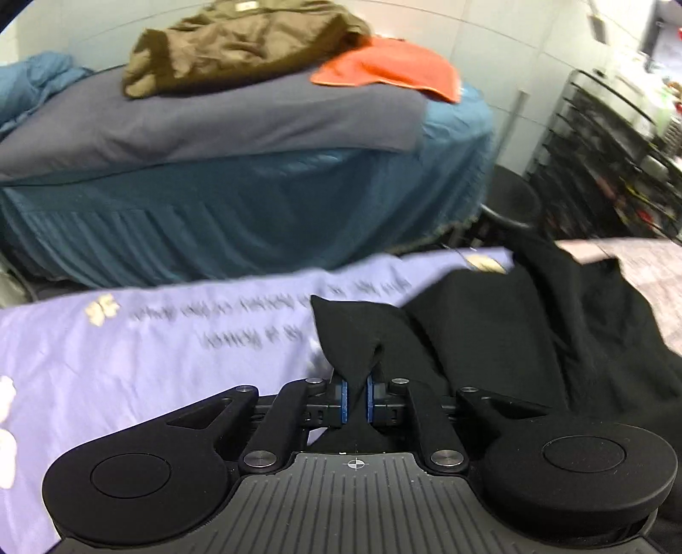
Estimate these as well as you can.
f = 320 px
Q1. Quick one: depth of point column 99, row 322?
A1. about 8.7 inches

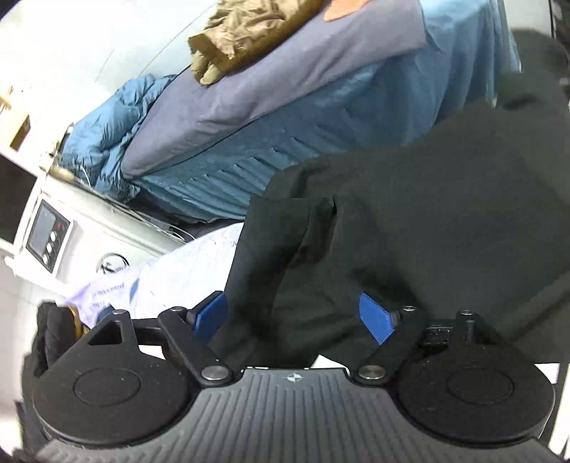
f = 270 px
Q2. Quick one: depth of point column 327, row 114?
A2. about 23.8 inches

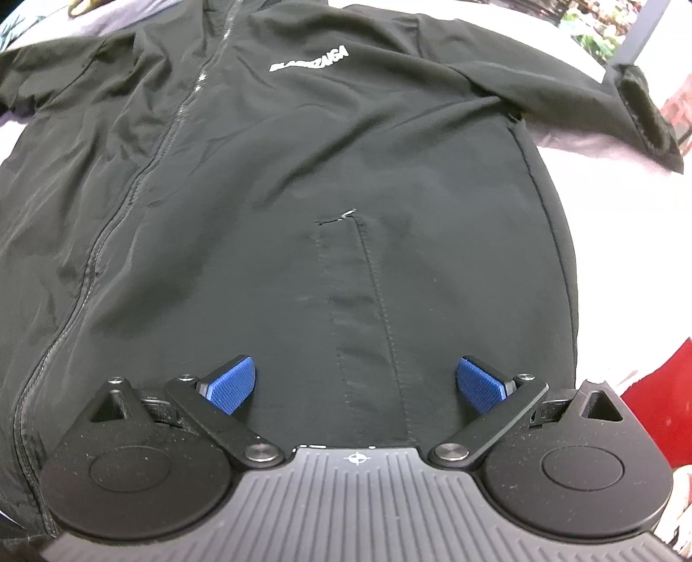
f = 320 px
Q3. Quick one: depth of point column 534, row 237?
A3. about 7.2 inches

